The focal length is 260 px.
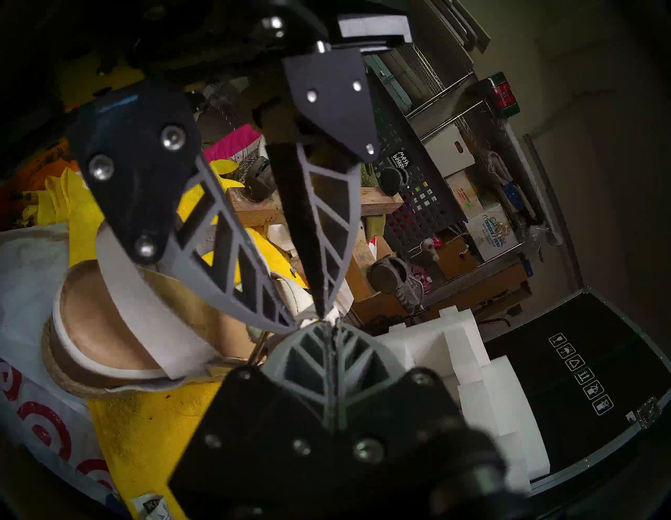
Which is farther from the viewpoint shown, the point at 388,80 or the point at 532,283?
the point at 532,283

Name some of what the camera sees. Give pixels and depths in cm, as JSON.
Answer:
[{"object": "yellow towel", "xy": [144, 429], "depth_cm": 13.7}, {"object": "shoe", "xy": [108, 319], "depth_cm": 9.1}]

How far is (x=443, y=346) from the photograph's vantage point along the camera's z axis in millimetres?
1042

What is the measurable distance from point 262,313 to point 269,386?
2.6 cm

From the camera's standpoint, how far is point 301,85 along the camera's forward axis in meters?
0.067

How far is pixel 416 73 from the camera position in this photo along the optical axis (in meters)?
1.797

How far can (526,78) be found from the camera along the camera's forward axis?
1757 mm

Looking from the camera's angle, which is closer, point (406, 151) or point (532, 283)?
point (406, 151)

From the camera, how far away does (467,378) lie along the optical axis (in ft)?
2.610

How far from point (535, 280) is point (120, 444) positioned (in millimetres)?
3253

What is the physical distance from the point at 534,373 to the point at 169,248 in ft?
4.482

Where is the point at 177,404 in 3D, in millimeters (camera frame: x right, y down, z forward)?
(-111, 109, 163)

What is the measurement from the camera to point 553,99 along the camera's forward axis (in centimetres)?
175.6

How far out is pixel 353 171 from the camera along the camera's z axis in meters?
0.086

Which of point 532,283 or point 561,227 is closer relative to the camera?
point 561,227

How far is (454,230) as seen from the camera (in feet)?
6.929

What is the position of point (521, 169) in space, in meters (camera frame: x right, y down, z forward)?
(1.491, -0.658, 1.812)

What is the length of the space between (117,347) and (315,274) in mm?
87
